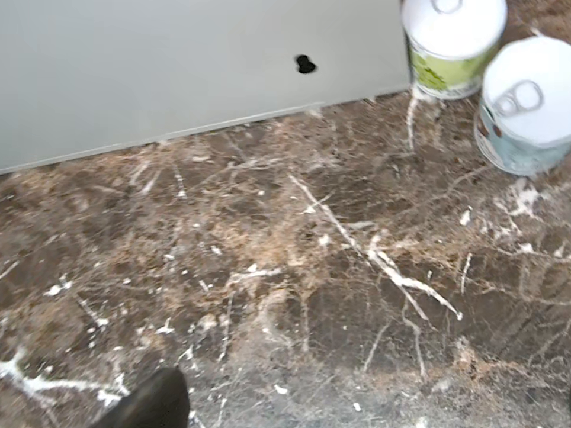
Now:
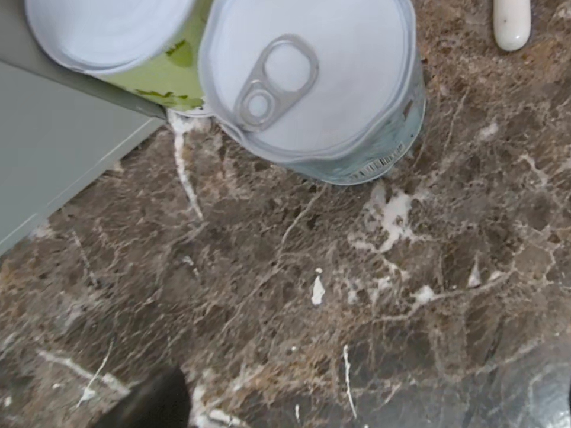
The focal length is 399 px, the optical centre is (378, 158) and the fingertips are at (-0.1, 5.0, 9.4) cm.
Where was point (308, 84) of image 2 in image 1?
[534, 108]
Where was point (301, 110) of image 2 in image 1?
[526, 117]
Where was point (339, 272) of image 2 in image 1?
[481, 213]
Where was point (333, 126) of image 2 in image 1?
[539, 131]
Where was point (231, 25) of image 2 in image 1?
[504, 63]
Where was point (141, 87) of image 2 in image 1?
[431, 67]
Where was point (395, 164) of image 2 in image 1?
[536, 173]
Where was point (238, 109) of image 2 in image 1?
[495, 102]
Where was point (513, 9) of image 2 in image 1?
out of view
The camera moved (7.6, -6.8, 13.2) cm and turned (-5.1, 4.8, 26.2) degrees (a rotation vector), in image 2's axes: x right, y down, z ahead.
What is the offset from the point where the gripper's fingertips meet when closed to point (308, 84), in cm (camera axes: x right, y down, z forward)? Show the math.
Match in image 1: (534, 108)
Lens distortion: small
Without the rotation = (534, 108) rotated by (5.1, -4.8, -26.2) degrees = (455, 18)
Disparity in x = 455 − 308 = 147 px
Pixels from centre = 455 − 378 = 77 px
Depth = (focal length × move right − pixels from centre × move ahead) ÷ disparity = (399 × 7.6 − 77 × 13.2) ÷ 147 = (3032.4 − 1016.4) ÷ 147 = 2016 ÷ 147 = 13.7 cm
Right of the camera = (x − centre x) × depth ÷ focal length = (308 − 378) × 13.7 ÷ 399 = -2.4 cm
Down from the camera = (y − centre y) × depth ÷ focal length = (84 − 158) × 13.7 ÷ 399 = -2.5 cm
Offset = (right, down, depth) − fingertips = (-2.4, -2.5, 13.7) − (-0.1, 5.0, 9.4) = (-2.3, -7.5, 4.3) cm
Is that point where the fingertips would close? no
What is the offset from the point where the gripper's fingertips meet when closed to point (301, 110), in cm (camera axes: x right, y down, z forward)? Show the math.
Match in image 1: (526, 117)
Lens distortion: small
Without the rotation = (526, 117) rotated by (5.1, -4.8, -26.2) degrees = (452, 30)
Disparity in x = 452 − 301 = 151 px
Pixels from centre = 452 − 378 = 74 px
Depth = (focal length × move right − pixels from centre × move ahead) ÷ disparity = (399 × 7.6 − 74 × 13.2) ÷ 151 = (3032.4 − 976.8) ÷ 151 = 2055.6 ÷ 151 = 13.6 cm
Right of the camera = (x − centre x) × depth ÷ focal length = (301 − 378) × 13.6 ÷ 399 = -2.6 cm
Down from the camera = (y − centre y) × depth ÷ focal length = (110 − 158) × 13.6 ÷ 399 = -1.6 cm
Offset = (right, down, depth) − fingertips = (-2.6, -1.6, 13.6) − (-0.1, 5.0, 9.4) = (-2.5, -6.6, 4.2) cm
Is that point where the fingertips would close? no
